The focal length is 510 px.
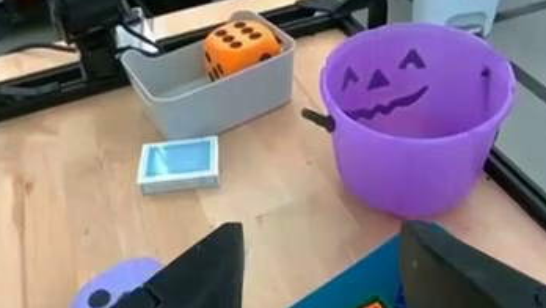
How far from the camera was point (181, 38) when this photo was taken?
0.779 m

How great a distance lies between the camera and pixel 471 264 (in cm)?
8.1

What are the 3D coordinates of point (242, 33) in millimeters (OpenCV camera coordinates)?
(-39, -153, 646)

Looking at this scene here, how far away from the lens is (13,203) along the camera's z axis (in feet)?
1.883

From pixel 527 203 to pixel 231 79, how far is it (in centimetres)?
34.3

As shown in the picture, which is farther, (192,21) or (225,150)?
(192,21)

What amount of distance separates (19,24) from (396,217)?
2621 millimetres

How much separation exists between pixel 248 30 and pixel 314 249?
30.3 centimetres

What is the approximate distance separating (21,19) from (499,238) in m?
2.675

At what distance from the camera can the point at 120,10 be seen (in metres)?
0.660

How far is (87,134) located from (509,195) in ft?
1.672

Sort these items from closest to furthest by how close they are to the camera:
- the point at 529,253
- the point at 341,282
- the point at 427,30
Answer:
the point at 341,282 < the point at 529,253 < the point at 427,30

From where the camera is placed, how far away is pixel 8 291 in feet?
1.597

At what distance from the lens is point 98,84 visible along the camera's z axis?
71.8 cm

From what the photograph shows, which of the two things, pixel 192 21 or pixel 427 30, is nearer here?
pixel 427 30

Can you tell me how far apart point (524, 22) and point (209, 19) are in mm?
2052

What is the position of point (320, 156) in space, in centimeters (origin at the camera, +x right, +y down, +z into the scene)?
(5.6, 0.3, 59.3)

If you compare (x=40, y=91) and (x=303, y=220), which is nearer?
(x=303, y=220)

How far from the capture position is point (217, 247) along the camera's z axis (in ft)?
0.293

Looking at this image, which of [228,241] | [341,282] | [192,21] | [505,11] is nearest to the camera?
[228,241]

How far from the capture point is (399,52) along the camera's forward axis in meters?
0.547

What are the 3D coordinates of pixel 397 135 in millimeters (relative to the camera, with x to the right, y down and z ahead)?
(144, -21, 587)

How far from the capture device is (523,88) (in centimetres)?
202.0
